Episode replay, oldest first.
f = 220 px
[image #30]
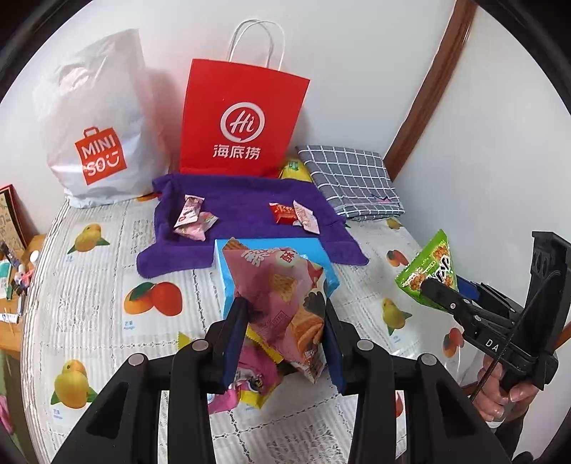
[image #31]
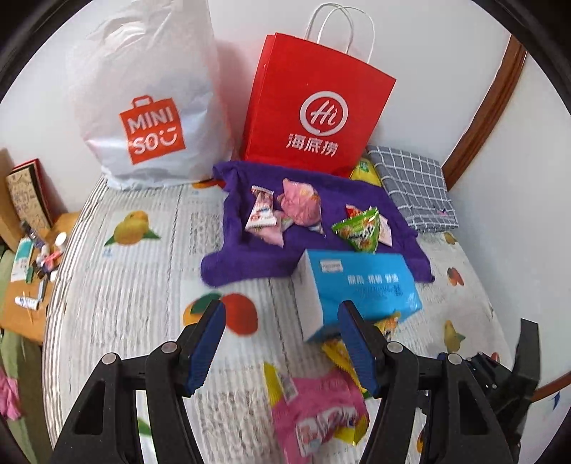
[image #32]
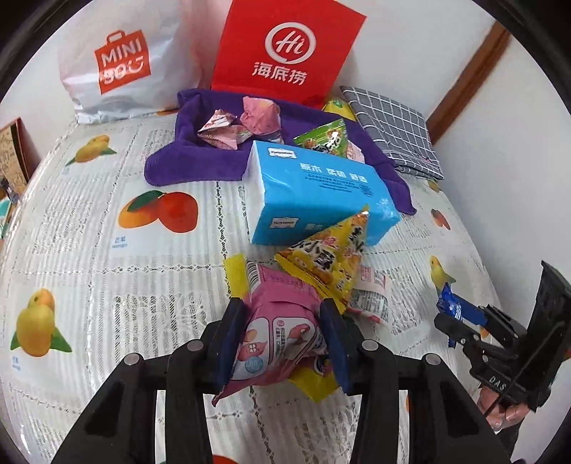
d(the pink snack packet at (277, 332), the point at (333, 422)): 11.8 cm
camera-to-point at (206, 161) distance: 20.7 cm
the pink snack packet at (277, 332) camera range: 9.4 cm
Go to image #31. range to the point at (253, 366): 20.0 cm
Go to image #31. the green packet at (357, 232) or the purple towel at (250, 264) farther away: the green packet
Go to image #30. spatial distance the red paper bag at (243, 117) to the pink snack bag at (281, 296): 36.6 cm
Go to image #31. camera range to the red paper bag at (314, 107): 29.8 cm
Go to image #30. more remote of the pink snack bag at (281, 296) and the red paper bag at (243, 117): the red paper bag
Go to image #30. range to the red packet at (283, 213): 41.0 cm
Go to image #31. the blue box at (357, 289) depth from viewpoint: 21.9 cm
